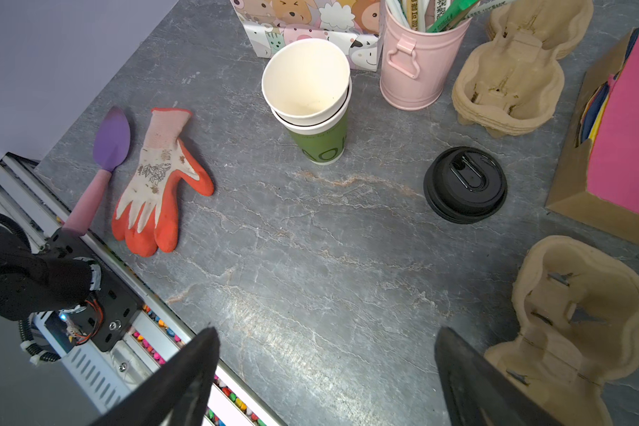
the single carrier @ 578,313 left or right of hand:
Right
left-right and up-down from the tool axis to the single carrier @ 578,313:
Right 28 cm / down 13 cm
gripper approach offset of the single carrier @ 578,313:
12 cm
